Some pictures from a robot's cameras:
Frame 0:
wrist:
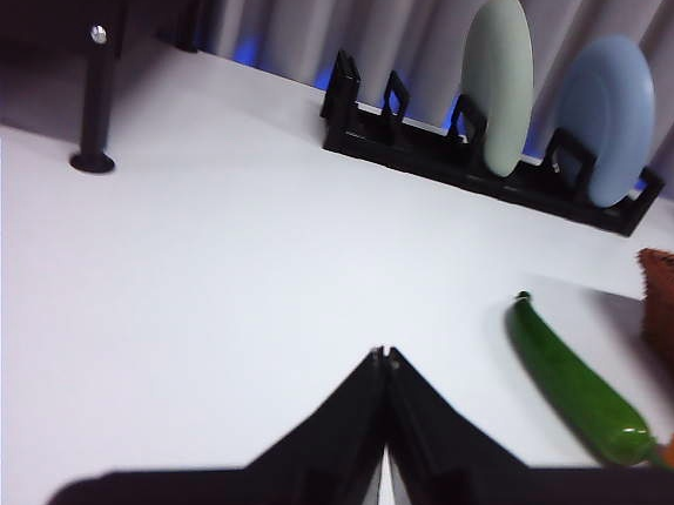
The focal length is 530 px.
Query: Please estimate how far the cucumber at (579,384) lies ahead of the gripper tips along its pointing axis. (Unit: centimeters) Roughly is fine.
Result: ~16 centimeters
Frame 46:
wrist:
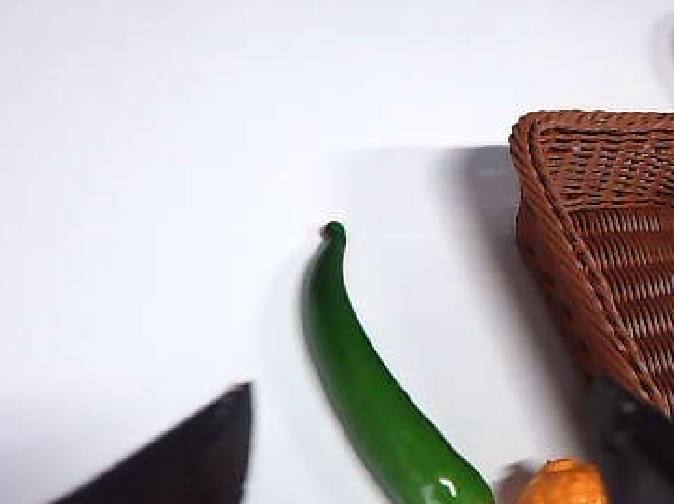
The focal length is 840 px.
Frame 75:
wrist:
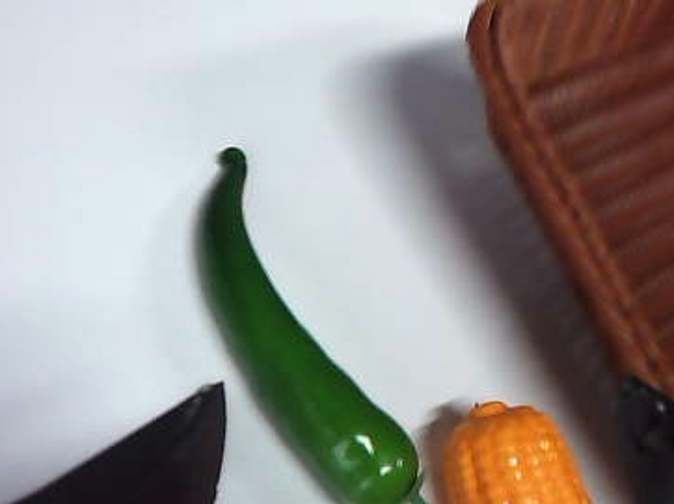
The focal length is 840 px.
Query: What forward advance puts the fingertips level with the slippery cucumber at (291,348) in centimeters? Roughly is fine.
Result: ~17 centimeters
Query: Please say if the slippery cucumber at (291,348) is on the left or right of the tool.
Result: left
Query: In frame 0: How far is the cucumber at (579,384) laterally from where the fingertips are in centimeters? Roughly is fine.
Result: right by 12 centimeters
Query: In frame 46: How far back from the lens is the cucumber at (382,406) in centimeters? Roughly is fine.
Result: ~35 centimeters
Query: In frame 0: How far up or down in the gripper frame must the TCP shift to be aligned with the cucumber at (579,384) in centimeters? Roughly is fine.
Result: down by 11 centimeters
